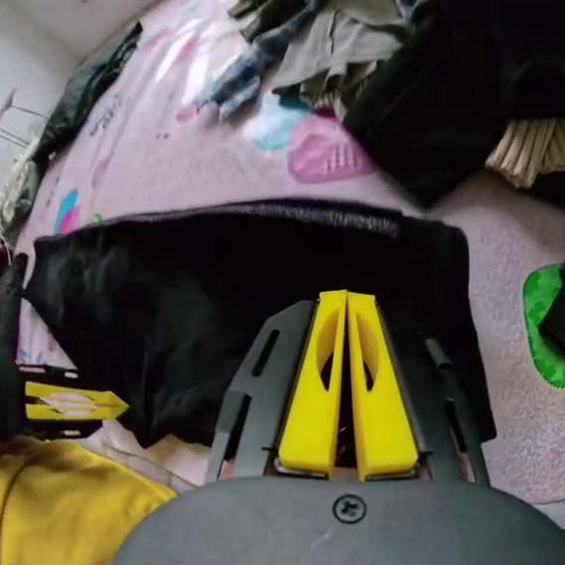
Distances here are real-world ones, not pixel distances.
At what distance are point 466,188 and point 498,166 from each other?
0.055 metres

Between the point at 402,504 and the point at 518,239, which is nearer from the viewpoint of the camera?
the point at 402,504

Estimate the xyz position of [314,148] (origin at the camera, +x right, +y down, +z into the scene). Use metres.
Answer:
(0.039, -0.193, 0.377)

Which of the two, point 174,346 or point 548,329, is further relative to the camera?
point 174,346

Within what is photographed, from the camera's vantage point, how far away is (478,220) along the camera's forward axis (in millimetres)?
259

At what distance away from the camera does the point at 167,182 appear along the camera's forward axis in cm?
49.9

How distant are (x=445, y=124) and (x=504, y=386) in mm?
294

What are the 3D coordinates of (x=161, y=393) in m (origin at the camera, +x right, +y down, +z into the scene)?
(-0.172, 0.148, 0.355)

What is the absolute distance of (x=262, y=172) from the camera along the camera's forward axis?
405 millimetres

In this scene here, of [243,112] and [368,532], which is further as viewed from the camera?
[243,112]

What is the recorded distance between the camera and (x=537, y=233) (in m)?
0.224

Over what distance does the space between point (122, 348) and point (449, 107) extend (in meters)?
0.564

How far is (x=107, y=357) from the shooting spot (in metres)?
0.429

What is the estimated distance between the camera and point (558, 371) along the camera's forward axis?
0.597 feet

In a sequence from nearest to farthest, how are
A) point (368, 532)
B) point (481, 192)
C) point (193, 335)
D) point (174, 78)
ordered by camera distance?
point (368, 532)
point (481, 192)
point (193, 335)
point (174, 78)

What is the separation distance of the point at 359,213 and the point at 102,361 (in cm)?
47.5

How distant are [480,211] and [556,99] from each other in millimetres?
159

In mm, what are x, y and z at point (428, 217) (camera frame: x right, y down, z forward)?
(164, -76, 284)

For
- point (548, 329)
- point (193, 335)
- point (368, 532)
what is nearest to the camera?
point (368, 532)

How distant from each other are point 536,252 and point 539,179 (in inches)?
3.38

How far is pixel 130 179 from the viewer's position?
1.857 feet

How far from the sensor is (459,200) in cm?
27.2

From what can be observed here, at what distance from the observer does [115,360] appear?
1.375 ft
